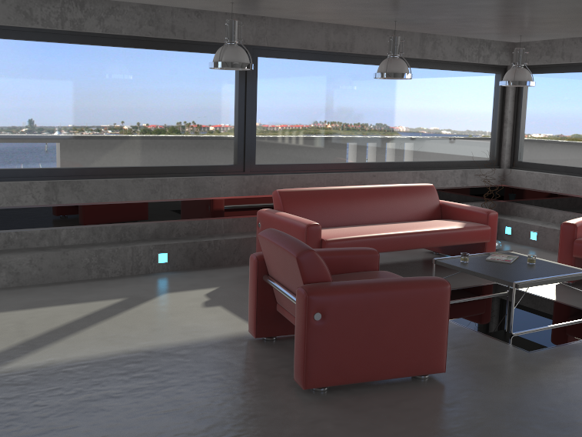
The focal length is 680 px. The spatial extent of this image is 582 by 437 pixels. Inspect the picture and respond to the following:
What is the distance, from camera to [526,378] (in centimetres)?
462

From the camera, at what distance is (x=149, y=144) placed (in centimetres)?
742

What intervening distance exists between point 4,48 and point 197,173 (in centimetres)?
236

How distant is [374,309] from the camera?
4280 mm

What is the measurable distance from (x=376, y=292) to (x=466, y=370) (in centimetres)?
100

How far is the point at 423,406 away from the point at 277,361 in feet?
3.65

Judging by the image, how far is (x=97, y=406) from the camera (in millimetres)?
3978

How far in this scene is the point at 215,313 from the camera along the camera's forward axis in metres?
5.84

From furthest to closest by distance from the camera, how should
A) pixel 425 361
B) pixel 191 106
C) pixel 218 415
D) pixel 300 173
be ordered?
pixel 300 173 > pixel 191 106 > pixel 425 361 > pixel 218 415

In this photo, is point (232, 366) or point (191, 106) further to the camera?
point (191, 106)

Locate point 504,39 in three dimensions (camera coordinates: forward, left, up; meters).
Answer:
(8.13, -2.55, 2.14)

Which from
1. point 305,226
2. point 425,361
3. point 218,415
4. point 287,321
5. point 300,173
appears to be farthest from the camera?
point 300,173

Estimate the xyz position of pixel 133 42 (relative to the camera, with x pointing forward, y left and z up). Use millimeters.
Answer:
(7106, 1658, 1848)

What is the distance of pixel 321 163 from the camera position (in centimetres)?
855

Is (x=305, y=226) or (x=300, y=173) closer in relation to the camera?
(x=305, y=226)

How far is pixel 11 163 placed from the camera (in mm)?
6730

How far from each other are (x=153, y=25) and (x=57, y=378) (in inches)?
161

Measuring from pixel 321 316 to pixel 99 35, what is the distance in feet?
14.0

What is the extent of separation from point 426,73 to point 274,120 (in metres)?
2.45

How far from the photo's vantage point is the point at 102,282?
6715mm

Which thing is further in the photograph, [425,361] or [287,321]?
[287,321]

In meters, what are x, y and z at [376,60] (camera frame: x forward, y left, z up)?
(8.73, -1.10, 2.03)

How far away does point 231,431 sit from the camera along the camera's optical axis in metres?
3.74
